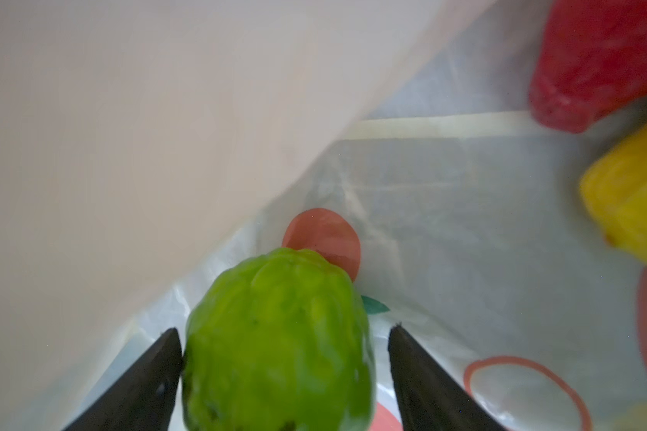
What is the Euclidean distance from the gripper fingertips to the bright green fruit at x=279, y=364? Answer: 0.022 meters.
